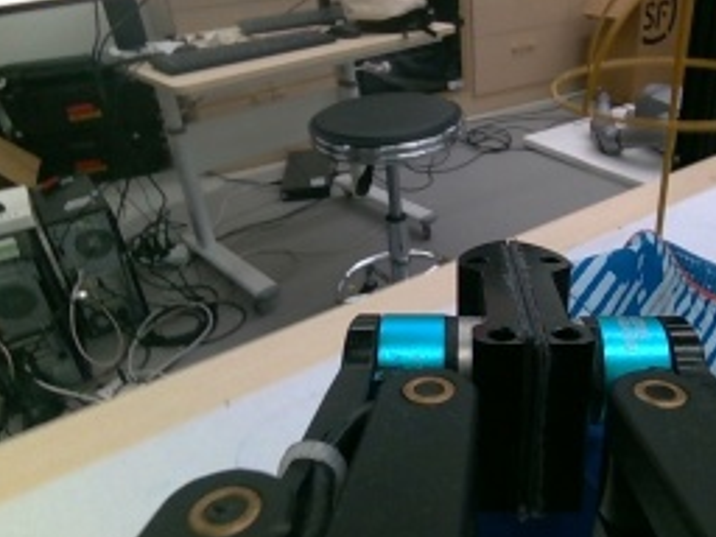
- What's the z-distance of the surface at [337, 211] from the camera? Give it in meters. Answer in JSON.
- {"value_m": 2.217}
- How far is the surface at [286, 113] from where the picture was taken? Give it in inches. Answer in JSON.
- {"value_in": 77.6}
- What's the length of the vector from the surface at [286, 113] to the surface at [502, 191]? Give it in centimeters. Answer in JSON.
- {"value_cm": 80.6}
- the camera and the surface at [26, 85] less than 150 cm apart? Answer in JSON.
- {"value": false}
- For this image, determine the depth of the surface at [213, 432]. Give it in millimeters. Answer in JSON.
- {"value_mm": 420}
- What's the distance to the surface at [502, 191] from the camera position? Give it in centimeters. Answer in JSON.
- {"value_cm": 218.6}
